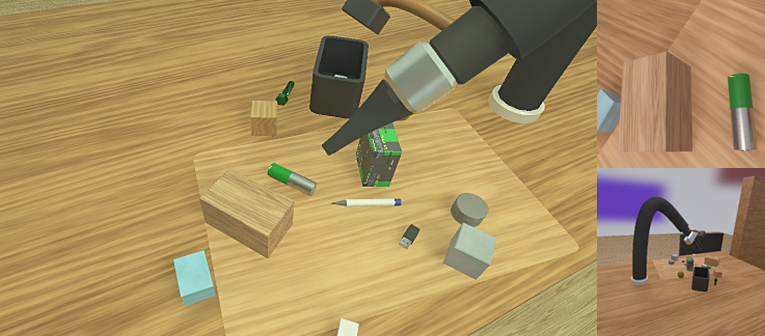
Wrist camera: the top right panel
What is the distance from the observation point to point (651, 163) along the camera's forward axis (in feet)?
0.87

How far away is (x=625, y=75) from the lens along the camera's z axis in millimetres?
247

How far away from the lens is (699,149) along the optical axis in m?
0.24

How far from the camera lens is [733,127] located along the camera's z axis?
0.21 m

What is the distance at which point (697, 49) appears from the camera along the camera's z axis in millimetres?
271

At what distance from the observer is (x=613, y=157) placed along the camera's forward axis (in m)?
0.30
